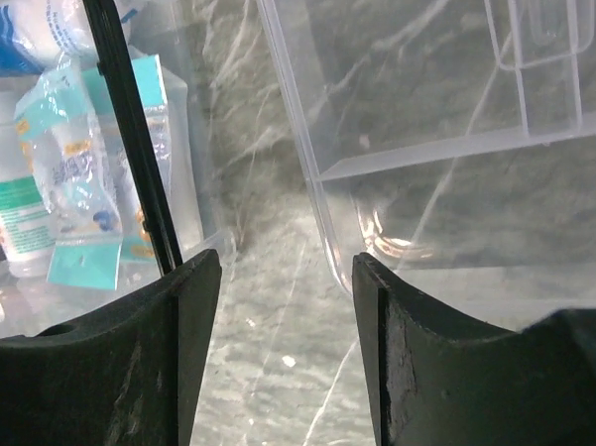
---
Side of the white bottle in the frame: left.
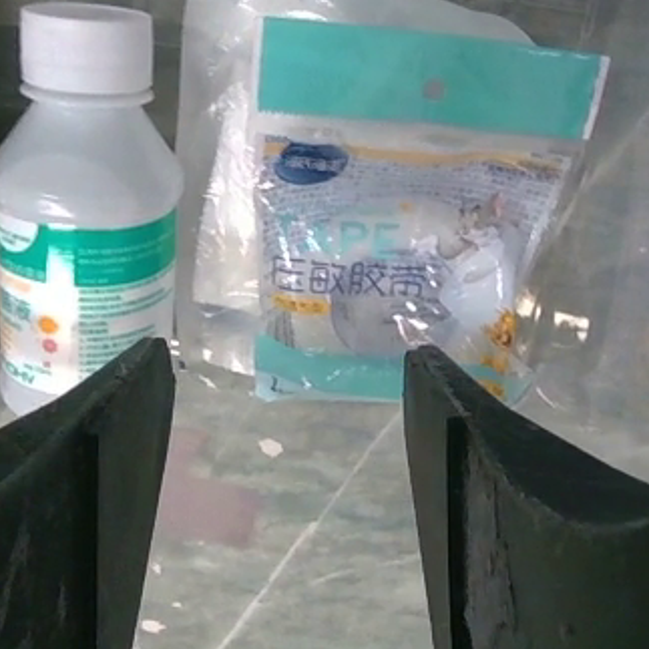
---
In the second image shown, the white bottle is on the left.
